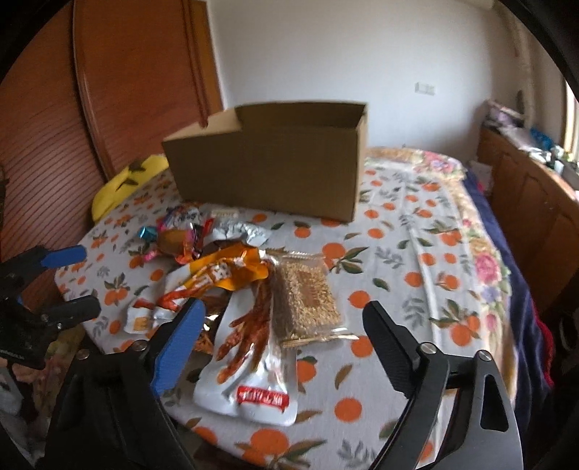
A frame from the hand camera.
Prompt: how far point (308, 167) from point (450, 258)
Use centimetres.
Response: 20.4 cm

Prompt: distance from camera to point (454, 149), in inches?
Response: 57.8 in

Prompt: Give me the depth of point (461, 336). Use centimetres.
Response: 14.2 cm

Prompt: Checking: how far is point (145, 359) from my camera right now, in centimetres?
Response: 6.2 cm

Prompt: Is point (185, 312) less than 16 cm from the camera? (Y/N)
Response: Y

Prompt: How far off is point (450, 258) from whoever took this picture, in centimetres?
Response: 21.2 cm

